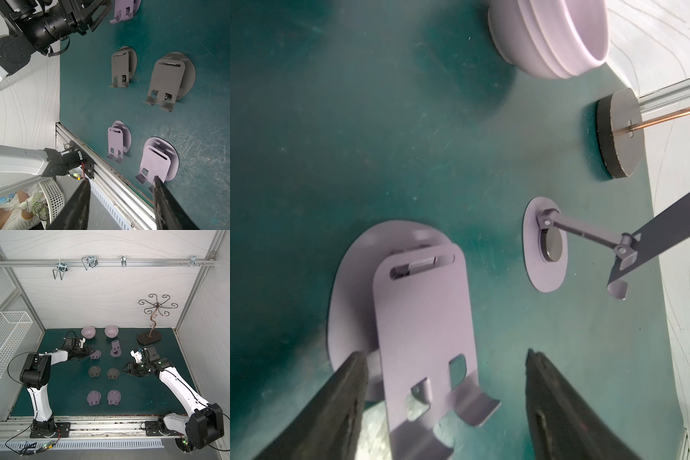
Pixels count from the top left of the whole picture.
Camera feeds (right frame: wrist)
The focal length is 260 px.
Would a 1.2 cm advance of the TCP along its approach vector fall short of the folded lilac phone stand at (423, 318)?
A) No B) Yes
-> B) Yes
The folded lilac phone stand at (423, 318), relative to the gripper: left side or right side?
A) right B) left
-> B) left
